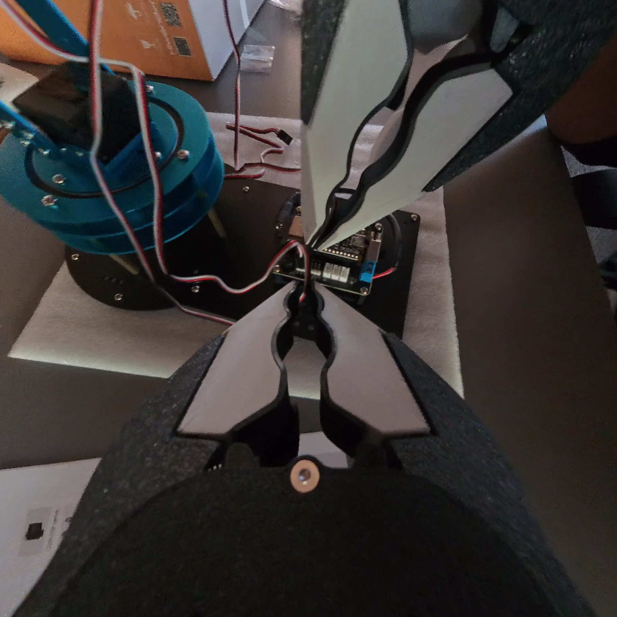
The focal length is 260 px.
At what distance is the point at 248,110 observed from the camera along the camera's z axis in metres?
0.292

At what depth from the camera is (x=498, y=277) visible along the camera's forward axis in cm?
20.8

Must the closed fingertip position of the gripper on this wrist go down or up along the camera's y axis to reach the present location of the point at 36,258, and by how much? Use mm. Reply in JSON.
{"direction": "up", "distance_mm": 28}

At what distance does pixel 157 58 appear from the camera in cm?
29.7

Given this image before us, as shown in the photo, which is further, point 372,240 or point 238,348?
point 372,240

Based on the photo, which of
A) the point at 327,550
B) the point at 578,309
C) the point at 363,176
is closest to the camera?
the point at 327,550

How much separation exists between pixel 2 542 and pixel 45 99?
9.36 inches

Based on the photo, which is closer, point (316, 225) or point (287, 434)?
point (316, 225)

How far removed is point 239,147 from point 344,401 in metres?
0.279

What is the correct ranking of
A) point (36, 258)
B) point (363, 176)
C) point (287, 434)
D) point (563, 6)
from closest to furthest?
1. point (563, 6)
2. point (363, 176)
3. point (287, 434)
4. point (36, 258)

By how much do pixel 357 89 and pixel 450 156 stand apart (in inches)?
1.77

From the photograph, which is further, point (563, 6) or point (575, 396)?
point (575, 396)

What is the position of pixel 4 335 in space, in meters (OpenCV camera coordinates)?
(-0.228, 0.020, 0.193)

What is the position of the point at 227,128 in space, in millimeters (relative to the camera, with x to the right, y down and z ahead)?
(-82, -181, 261)

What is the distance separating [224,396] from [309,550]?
4.1cm

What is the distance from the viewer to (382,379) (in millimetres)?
77

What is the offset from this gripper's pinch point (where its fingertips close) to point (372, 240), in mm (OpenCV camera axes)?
(44, -33, 26)

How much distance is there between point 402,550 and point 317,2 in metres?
0.135

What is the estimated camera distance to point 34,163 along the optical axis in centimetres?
14.4

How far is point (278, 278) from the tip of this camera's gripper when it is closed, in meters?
0.039

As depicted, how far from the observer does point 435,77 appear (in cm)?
8.9

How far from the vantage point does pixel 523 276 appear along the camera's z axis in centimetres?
20.9

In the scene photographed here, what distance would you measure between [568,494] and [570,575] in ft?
0.127

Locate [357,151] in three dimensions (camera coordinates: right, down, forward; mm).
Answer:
(49, -157, 259)

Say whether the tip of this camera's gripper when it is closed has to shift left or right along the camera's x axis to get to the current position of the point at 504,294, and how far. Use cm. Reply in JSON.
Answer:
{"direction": "right", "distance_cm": 15.3}

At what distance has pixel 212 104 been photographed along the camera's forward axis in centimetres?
29.6

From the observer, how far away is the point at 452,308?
197 millimetres
